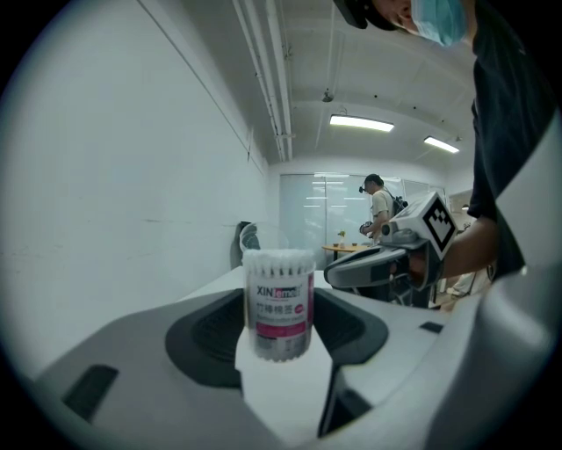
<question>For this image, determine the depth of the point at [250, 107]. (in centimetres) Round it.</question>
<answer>169 cm.</answer>
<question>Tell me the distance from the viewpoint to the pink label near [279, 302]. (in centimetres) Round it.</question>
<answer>7 cm.</answer>
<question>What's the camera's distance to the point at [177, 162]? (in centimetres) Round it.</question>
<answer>62 cm.</answer>
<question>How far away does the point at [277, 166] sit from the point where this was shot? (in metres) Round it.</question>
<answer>3.07 m.</answer>
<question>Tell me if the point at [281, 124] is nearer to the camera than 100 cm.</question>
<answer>No.</answer>
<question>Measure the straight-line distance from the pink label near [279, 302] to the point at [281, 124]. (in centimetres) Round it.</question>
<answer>253 cm.</answer>
